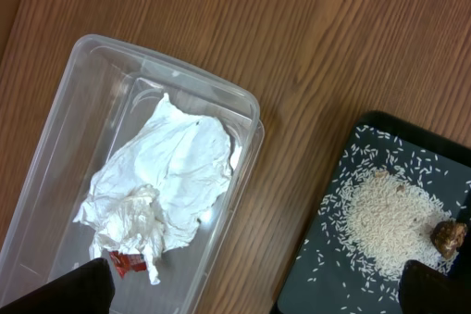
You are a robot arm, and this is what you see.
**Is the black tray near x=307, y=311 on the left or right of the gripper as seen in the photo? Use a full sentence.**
Compared with the jaws, the black tray near x=307, y=311 is off to the right.

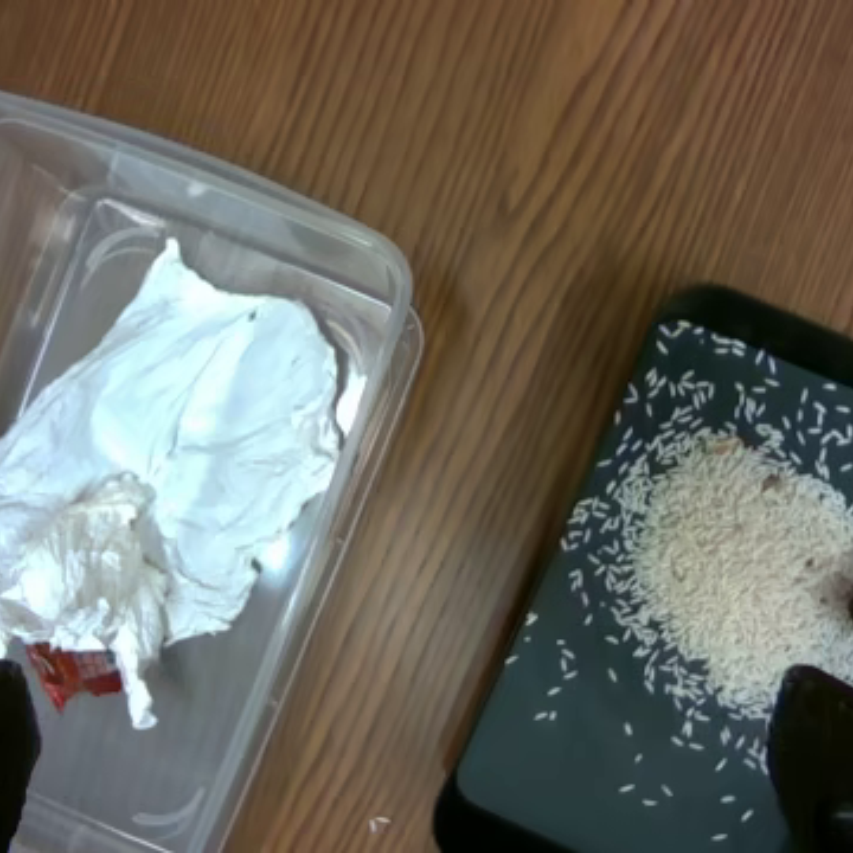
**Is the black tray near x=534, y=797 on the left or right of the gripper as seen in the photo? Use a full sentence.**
Compared with the jaws, the black tray near x=534, y=797 is off to the right.

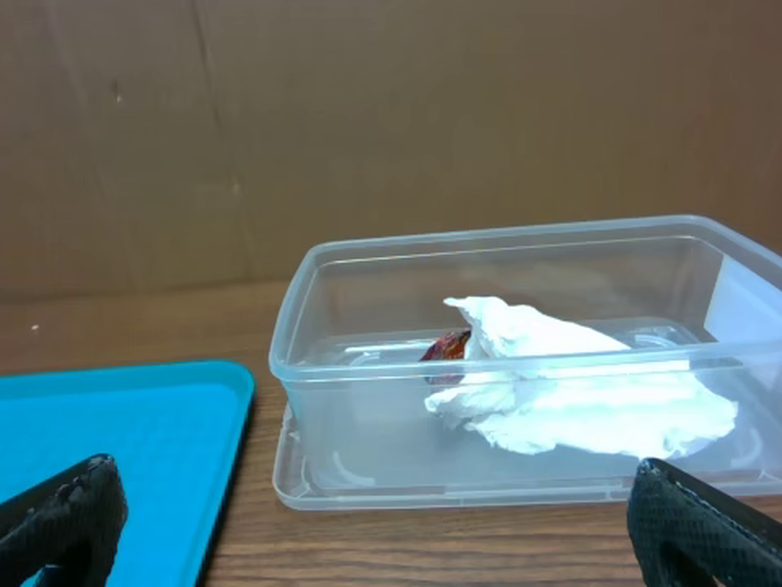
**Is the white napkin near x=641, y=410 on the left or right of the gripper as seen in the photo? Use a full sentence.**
Compared with the jaws, the white napkin near x=641, y=410 is off to the right.

